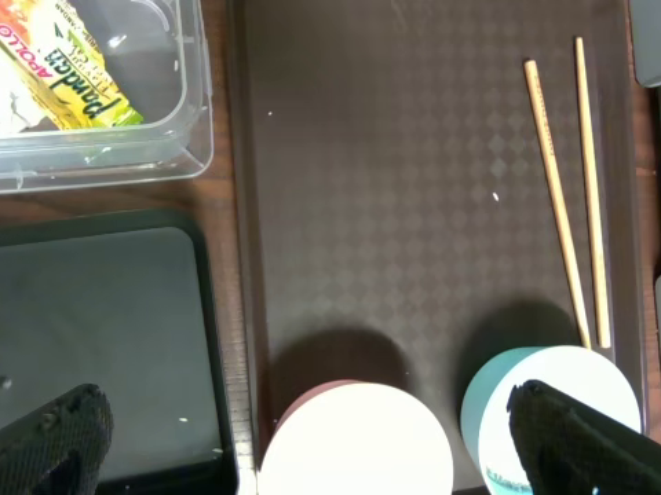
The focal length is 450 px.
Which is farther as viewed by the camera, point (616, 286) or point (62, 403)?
point (616, 286)

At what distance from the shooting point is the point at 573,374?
31.6 centimetres

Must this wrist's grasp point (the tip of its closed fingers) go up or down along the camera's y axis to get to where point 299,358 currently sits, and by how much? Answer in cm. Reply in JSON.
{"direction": "down", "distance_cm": 4.1}

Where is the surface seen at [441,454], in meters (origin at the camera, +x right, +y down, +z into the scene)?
(0.068, 0.127, 0.278)

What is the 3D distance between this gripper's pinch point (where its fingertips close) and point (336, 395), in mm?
182

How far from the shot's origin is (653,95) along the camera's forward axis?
37.1 centimetres

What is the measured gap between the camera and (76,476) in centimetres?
8.1

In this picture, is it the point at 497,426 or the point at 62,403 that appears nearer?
the point at 62,403

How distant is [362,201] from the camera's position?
0.316 meters

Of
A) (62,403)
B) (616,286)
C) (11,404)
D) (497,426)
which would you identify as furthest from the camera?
(616,286)

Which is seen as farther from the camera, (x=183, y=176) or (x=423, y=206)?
(x=423, y=206)

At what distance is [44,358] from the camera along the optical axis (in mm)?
266

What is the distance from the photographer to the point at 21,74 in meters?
0.240

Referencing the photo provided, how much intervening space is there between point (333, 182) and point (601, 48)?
0.792 ft

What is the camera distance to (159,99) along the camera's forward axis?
11.10 inches

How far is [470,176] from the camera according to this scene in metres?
0.335

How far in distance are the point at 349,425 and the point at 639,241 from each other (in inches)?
10.83

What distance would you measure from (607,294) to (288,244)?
253 millimetres

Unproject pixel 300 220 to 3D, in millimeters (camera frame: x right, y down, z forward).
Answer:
(-21, -18, 305)

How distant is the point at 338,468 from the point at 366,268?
5.08 inches

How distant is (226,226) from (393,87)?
154 millimetres

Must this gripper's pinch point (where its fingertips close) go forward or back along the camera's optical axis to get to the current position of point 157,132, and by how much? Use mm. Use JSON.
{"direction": "forward", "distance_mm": 95}

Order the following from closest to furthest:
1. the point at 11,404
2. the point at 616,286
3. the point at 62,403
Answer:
the point at 62,403 → the point at 11,404 → the point at 616,286

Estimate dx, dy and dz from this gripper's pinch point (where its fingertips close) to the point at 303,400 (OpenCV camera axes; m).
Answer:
(-0.011, 0.060, 0.178)

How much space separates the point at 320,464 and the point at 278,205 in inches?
6.48

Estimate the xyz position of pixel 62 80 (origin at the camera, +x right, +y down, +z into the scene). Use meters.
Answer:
(-0.155, -0.097, 0.248)

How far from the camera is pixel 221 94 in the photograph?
11.49 inches
